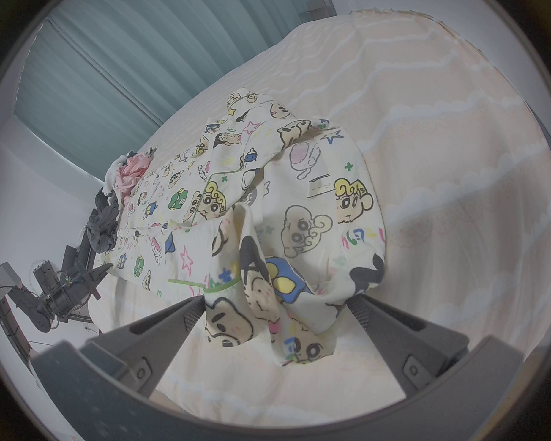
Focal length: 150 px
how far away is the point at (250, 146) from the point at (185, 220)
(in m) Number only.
0.143
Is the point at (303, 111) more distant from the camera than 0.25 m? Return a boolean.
False
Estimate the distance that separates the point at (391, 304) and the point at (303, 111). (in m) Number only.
0.239
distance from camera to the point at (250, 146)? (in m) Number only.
0.173
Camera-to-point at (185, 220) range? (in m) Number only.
0.211
